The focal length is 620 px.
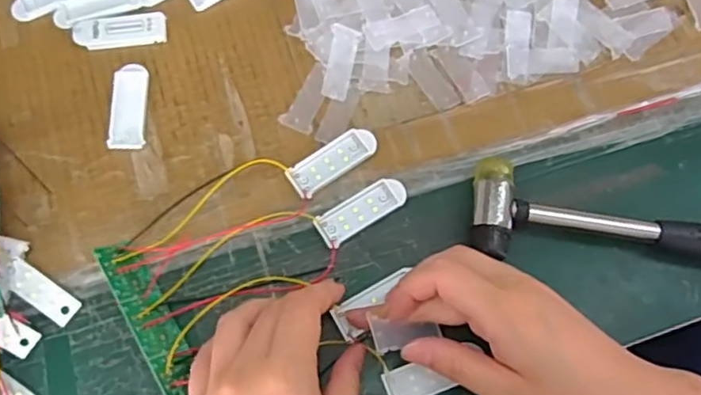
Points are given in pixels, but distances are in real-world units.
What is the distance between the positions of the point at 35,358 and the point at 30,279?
0.143ft

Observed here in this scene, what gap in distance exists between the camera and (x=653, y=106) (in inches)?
16.03

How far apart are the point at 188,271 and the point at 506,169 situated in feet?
0.641

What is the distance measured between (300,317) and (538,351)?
111 mm

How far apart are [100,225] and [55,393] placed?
0.311 feet

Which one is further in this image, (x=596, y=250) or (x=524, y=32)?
(x=524, y=32)

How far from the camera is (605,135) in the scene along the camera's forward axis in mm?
400

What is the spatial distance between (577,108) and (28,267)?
348 mm

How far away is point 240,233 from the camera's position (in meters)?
0.369

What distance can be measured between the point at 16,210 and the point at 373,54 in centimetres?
23.6

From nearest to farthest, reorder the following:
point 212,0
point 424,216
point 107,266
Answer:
point 107,266, point 424,216, point 212,0

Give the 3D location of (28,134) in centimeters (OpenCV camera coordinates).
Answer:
(-19.7, -3.9, 38.4)

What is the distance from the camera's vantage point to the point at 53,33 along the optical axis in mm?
411

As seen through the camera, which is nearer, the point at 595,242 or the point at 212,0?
the point at 595,242

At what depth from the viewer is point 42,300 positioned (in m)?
0.350

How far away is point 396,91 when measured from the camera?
0.404 metres

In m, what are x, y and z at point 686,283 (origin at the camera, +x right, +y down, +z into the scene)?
(0.199, 0.051, 0.368)

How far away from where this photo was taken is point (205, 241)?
366 millimetres

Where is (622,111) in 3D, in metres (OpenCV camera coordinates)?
(0.177, -0.056, 0.405)

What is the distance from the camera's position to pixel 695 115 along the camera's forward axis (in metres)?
0.409

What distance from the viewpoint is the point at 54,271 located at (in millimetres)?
355

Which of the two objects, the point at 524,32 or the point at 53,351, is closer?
the point at 53,351

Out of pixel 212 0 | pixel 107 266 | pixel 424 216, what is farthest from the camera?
pixel 212 0
